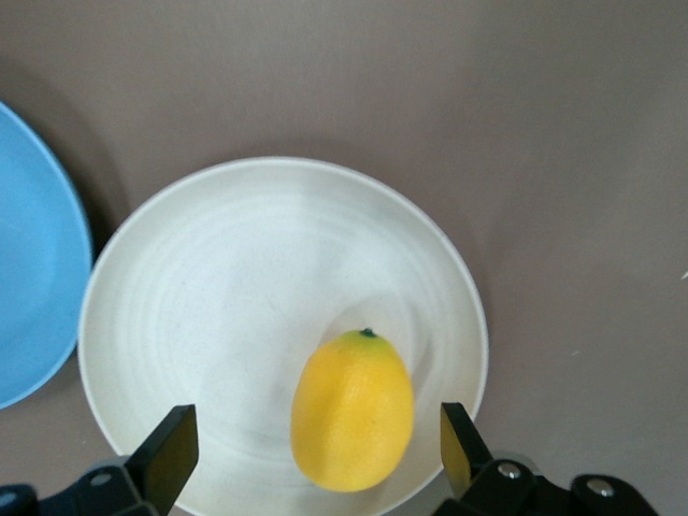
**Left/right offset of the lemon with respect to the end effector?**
0.013m right.

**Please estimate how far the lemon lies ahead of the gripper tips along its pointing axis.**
About 0.023m.

